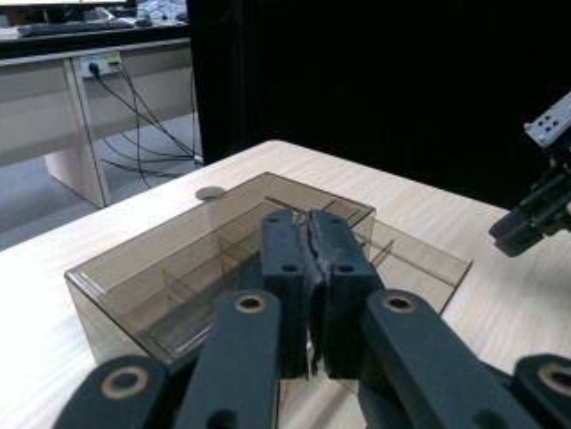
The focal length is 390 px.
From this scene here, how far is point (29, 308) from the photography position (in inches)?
14.93

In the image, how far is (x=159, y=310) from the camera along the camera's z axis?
0.359 m

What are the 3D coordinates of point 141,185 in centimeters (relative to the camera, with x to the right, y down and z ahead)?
(-71.7, -14.7, 190.3)

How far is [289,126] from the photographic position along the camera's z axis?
55.63 inches

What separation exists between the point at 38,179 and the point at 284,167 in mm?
1864

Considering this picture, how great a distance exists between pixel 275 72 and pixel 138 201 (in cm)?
93.8

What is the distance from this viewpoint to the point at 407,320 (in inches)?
2.61

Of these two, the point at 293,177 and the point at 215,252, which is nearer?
the point at 215,252

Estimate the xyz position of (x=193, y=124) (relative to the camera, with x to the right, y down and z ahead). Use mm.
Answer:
(-573, -562, 2391)

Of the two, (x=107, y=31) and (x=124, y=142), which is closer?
(x=107, y=31)

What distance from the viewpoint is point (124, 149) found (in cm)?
222.8

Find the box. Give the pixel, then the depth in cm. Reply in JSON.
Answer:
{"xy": [186, 286], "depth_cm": 37.6}

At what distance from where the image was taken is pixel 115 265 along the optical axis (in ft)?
1.001

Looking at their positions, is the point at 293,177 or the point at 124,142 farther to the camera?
the point at 124,142

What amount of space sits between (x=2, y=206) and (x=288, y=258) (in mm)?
2148

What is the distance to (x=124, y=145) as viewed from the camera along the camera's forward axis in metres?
2.272

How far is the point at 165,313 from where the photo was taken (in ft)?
1.199

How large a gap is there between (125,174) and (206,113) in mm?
658
